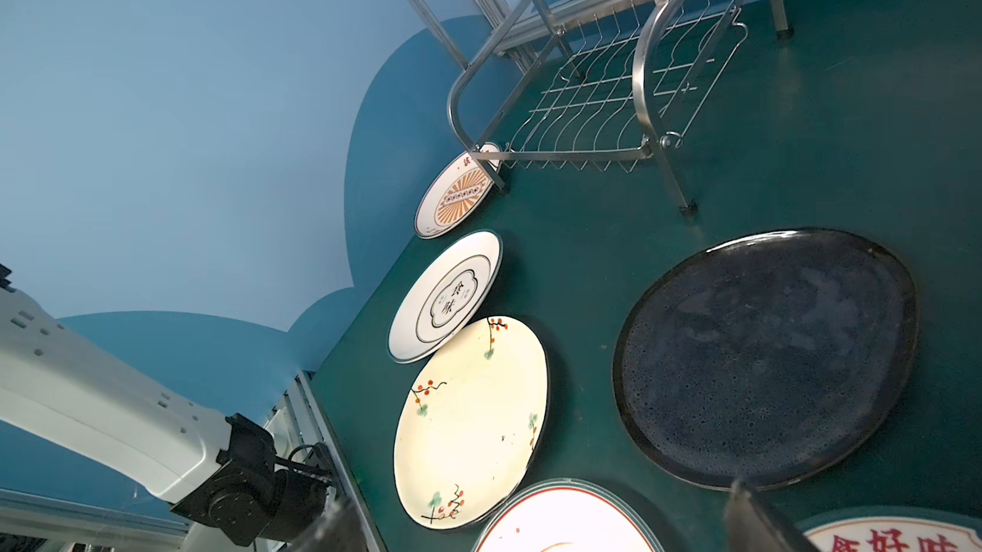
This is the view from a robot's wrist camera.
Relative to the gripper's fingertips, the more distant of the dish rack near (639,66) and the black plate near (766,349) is the dish rack.
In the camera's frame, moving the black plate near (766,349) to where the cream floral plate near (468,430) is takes 22.2cm to the left, 9.4cm down and 12.6cm forward.
